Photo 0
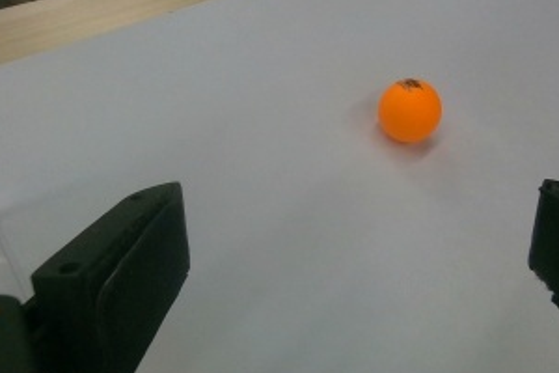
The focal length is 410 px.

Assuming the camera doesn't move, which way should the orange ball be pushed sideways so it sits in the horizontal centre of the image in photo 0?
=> left
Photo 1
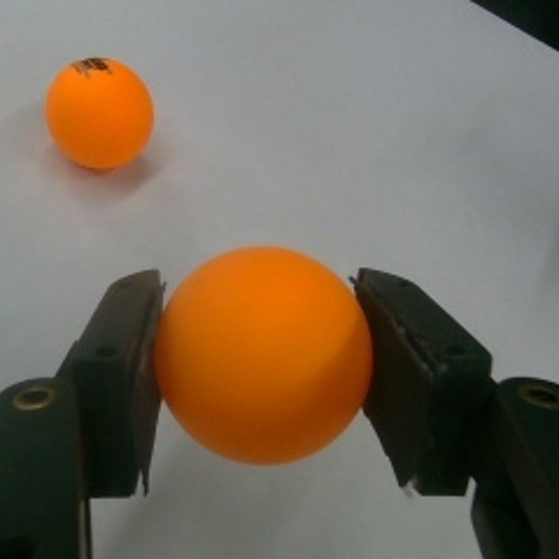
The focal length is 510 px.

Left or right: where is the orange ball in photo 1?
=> left
